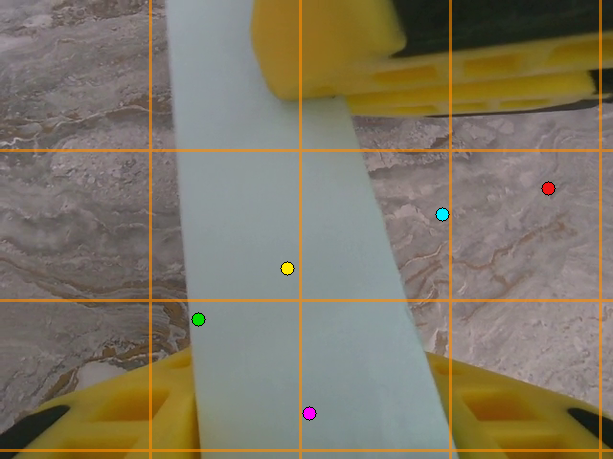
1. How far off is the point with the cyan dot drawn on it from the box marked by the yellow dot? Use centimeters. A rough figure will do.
15 centimetres
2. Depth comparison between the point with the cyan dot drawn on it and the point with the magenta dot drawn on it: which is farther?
the point with the cyan dot drawn on it
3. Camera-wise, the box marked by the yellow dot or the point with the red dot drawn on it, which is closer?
the box marked by the yellow dot
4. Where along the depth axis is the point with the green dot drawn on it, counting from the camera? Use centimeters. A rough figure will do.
7 centimetres
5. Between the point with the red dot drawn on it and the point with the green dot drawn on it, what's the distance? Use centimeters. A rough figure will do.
22 centimetres
